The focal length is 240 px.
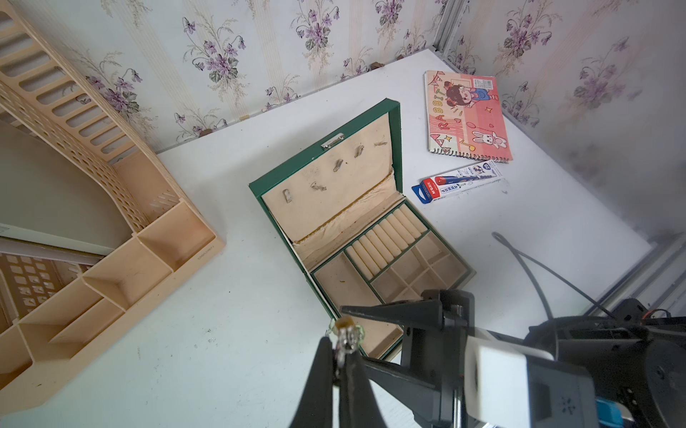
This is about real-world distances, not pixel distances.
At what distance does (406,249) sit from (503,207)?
268 mm

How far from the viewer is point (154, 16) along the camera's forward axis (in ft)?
1.370

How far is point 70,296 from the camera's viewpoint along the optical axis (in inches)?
13.52

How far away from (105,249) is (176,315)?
14.4cm

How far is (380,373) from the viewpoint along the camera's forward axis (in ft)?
0.590

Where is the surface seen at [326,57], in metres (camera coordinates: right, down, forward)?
(-0.032, -0.379, 0.636)

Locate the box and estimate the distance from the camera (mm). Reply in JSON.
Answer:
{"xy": [352, 174], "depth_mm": 378}

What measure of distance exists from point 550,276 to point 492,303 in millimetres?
135

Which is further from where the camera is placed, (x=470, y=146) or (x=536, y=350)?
(x=470, y=146)

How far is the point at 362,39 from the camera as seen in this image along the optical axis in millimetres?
652

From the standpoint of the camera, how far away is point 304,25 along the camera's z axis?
1.806 feet

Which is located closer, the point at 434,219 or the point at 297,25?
the point at 434,219

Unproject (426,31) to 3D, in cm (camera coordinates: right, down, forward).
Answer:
(27.2, -51.9, 74.1)

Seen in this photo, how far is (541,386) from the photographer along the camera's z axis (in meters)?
0.109

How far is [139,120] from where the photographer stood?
0.519 m

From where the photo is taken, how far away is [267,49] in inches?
21.61

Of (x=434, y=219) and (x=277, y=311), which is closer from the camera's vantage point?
(x=277, y=311)

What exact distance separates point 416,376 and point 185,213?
41.2cm
